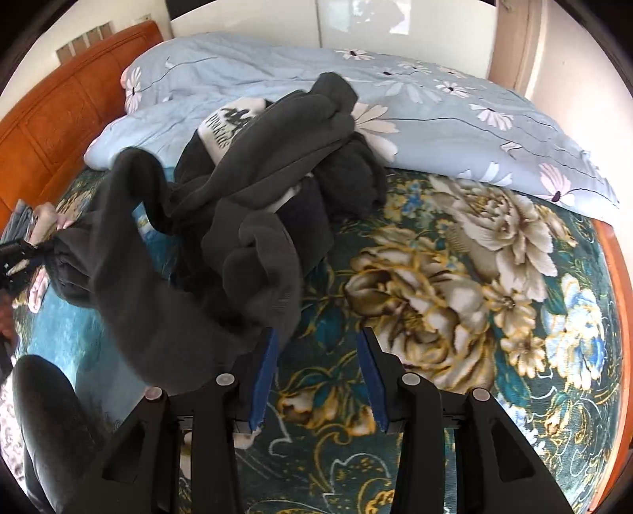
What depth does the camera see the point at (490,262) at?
about 26.3 cm
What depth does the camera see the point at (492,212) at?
about 30.4 cm
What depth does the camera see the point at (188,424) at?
about 6.5 cm
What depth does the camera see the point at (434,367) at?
about 21.0 cm
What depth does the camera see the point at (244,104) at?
about 29.1 cm
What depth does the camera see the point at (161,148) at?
about 46.5 cm
